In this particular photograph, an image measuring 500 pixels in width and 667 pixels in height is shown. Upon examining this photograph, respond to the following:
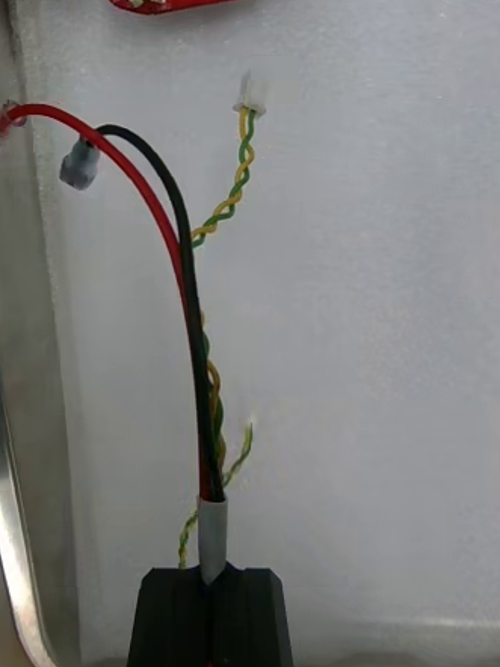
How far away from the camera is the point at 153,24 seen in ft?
0.52

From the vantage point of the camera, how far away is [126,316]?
0.18 metres

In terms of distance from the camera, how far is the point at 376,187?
16.6 centimetres

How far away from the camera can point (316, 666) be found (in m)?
0.21

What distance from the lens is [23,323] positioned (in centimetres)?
17.5

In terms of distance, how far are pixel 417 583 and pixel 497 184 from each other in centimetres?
13.1

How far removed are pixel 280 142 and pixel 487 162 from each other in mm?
56

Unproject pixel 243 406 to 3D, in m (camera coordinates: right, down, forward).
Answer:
(-0.002, 0.023, 0.190)

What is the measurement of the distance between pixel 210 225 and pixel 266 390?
0.05 m

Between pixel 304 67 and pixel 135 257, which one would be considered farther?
pixel 135 257

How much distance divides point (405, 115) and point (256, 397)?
93 millimetres

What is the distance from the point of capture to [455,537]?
19.9 centimetres

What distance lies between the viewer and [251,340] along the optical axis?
0.602ft

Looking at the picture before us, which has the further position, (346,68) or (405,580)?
(405,580)

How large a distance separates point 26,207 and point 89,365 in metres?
0.05

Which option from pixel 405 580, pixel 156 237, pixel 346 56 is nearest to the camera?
pixel 346 56

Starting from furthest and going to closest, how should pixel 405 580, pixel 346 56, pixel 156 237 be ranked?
1. pixel 405 580
2. pixel 156 237
3. pixel 346 56

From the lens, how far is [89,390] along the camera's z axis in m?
0.19

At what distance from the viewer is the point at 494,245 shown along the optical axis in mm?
169

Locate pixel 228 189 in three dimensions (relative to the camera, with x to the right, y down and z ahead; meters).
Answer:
(-0.006, -0.042, 0.170)

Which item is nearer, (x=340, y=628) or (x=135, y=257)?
(x=135, y=257)

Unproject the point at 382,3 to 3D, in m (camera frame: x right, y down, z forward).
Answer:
(0.035, -0.086, 0.151)

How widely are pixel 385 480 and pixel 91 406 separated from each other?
98 mm
